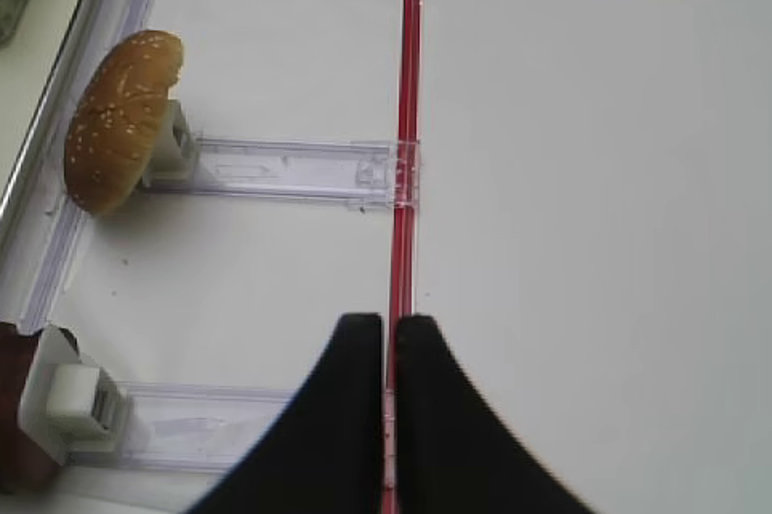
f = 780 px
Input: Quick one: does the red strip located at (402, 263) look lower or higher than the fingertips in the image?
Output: Higher.
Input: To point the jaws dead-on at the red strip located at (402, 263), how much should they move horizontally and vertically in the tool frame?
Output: Right 8 mm / down 111 mm.
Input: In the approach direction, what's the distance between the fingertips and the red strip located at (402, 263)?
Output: 233 mm.
